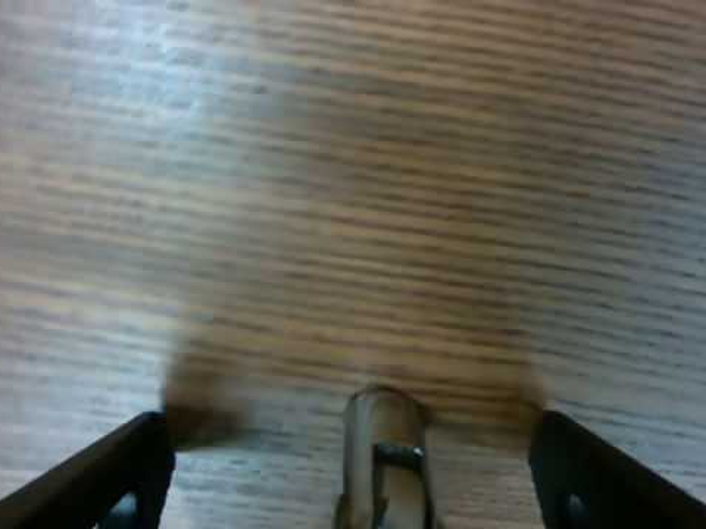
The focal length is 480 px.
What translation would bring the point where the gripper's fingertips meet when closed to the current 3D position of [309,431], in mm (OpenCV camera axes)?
(-8, 1, 4)

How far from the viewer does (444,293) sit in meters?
0.091

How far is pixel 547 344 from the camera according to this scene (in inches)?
3.66

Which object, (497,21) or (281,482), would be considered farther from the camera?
(281,482)

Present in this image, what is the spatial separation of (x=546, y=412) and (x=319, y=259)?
0.053 m

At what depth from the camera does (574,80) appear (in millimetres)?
81

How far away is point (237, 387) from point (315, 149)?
50mm

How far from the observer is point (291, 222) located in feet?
0.290

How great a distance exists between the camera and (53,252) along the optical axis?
0.299 ft

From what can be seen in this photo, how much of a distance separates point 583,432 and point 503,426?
0.020 metres

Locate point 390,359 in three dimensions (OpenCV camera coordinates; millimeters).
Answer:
(7, 19, 95)

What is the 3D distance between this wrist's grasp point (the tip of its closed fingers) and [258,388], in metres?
0.021

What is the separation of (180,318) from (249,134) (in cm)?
3.8

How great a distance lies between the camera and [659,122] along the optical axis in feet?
0.268

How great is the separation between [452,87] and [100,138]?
6.3 cm

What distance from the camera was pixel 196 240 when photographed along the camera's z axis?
9.0cm

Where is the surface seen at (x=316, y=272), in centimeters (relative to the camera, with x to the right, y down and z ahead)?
(-0.7, 0.2, 9.1)

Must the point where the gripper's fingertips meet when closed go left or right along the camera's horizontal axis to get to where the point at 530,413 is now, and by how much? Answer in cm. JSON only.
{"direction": "right", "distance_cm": 3.7}

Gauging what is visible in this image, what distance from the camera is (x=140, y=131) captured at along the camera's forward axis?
0.278 feet

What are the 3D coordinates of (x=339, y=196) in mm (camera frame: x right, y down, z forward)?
(-3, -12, 87)

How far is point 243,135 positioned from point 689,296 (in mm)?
88

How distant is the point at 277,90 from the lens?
8.2cm

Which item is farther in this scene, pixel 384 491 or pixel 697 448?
pixel 697 448
